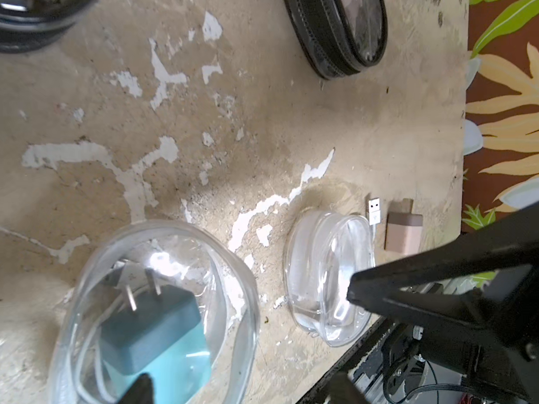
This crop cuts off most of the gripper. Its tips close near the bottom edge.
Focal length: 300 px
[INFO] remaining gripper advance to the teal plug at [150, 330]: 3.1 centimetres
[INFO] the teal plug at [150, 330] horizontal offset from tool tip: 3.9 centimetres to the left
